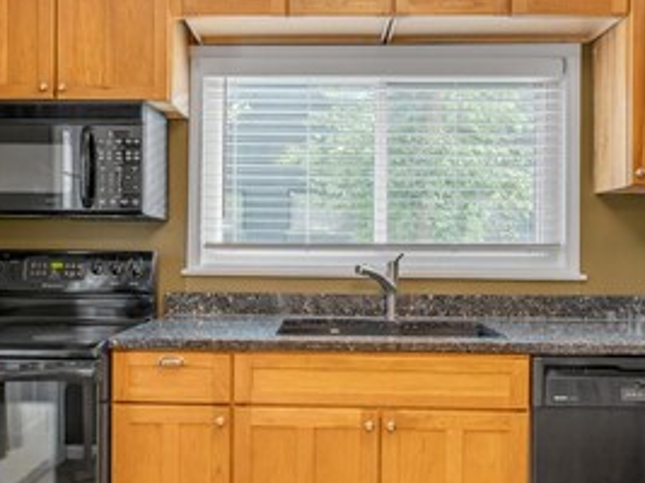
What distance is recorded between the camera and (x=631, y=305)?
2932mm

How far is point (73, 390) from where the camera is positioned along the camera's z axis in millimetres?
2243

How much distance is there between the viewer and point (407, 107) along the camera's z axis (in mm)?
3032

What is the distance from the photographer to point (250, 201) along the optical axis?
10.0ft

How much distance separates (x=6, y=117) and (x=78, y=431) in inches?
45.4

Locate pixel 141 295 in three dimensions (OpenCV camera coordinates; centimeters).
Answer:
(-70, 21, 296)

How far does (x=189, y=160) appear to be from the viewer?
303 centimetres

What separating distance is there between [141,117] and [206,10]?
435 mm

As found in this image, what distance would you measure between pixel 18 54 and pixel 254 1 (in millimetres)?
852

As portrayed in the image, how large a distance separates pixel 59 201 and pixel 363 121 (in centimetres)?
120

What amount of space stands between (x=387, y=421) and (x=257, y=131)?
51.6 inches

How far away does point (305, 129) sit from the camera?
10.0ft

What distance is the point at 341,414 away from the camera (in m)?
2.34

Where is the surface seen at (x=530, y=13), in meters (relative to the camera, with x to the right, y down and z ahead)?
(0.71, -0.78, 2.64)

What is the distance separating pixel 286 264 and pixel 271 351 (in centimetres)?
70

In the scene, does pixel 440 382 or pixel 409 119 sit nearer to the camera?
pixel 440 382

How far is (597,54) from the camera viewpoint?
9.63 ft

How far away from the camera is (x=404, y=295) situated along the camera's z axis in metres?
2.95

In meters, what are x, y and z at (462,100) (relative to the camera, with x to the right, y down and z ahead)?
(0.55, -0.56, 3.03)

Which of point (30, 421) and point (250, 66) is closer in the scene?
point (30, 421)
